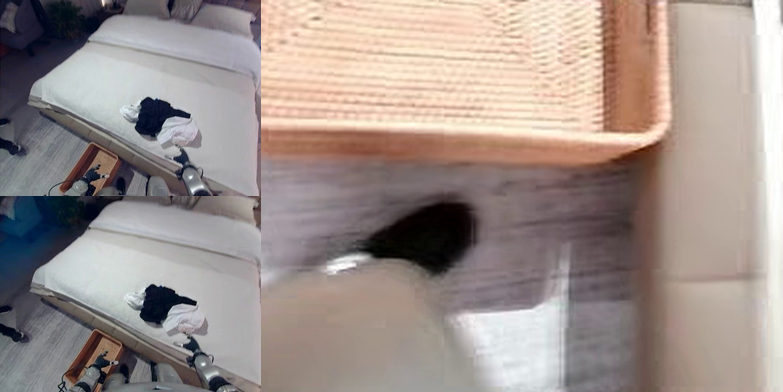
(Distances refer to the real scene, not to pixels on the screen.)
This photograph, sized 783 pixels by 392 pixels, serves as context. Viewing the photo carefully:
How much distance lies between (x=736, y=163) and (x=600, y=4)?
9.32 inches

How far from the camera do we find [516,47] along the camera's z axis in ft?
1.856

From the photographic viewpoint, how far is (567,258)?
0.657 meters

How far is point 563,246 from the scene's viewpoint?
66.0cm

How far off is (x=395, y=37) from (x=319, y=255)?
0.244 meters

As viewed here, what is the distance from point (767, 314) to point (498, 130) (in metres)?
0.242

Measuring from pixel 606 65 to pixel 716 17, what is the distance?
0.137 metres

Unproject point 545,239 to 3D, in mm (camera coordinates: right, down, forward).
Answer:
(28, 48, 659)

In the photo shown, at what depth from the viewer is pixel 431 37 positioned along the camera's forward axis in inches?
21.94

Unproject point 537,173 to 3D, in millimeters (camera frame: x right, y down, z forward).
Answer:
(18, -27, 670)

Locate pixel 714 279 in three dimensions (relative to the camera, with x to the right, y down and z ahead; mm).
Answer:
(147, 65, 426)

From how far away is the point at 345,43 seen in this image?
1.793ft

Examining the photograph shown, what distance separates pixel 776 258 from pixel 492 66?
316 millimetres

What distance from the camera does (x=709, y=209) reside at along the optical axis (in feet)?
1.430

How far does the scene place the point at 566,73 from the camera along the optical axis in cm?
56.6

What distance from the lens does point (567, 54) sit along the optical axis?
570 millimetres

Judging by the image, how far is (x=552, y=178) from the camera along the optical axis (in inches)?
26.36

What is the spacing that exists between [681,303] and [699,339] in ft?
0.097
